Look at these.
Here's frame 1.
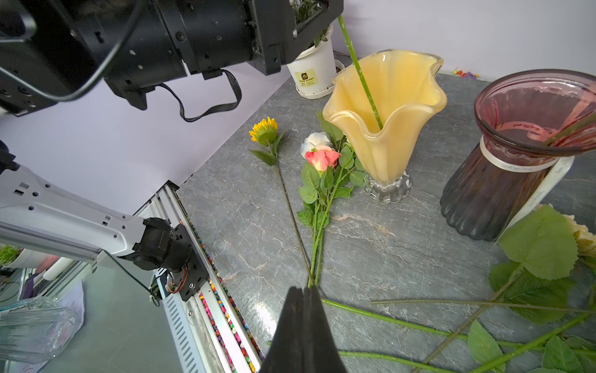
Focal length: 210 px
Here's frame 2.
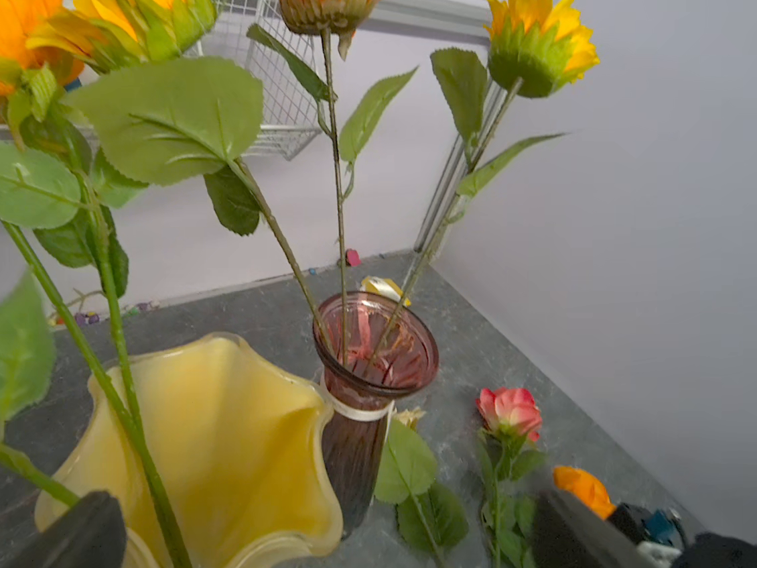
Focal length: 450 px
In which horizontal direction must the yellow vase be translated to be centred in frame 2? Right
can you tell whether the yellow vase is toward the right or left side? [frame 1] Right
